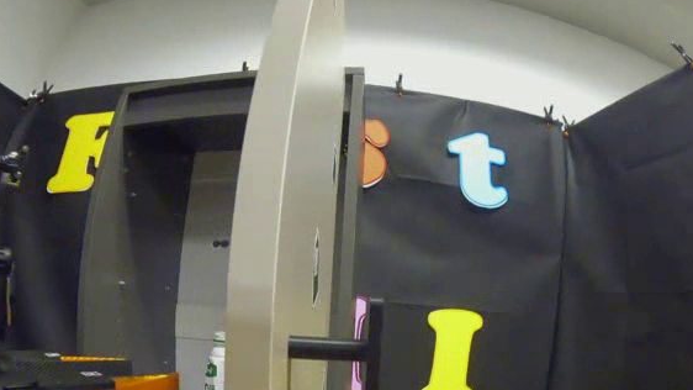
**Question:** Is it the case that pixel x=297, y=66 lies farther from the camera than pixel x=429, y=237? (Y/N)
**Answer:** N

**Question:** What's the range from the camera to pixel x=86, y=56 in cm?
**Answer:** Approximately 114.7 cm.

**Question:** Depth estimate for pixel x=48, y=240, please. (in cm)
**Answer:** The camera is 85.4 cm from pixel x=48, y=240.

